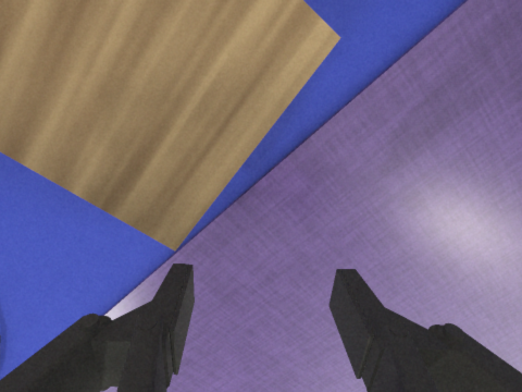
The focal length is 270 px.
Can you tell me whether the block at x=123, y=92 or the spot at x=518, y=197 is closer to the camera?
Answer:
the block at x=123, y=92
the depth at the spot at x=358, y=130? Give it in mm.
Answer:
about 114 millimetres
Pick the nearer of the spot at x=270, y=372 and the spot at x=299, y=200.
Answer:
the spot at x=299, y=200
